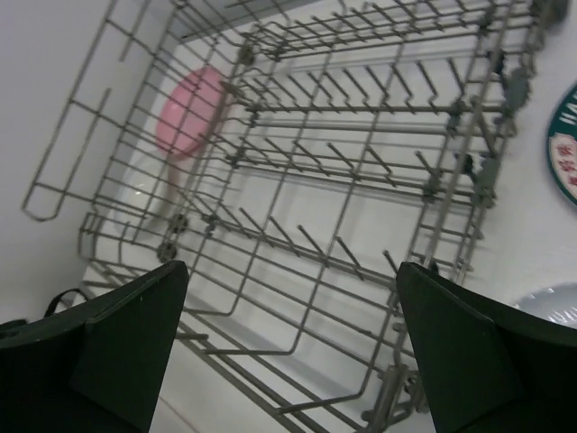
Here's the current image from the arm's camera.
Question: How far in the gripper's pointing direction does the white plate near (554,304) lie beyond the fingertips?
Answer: 4.9 centimetres

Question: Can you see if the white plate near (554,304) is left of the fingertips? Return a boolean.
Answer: false

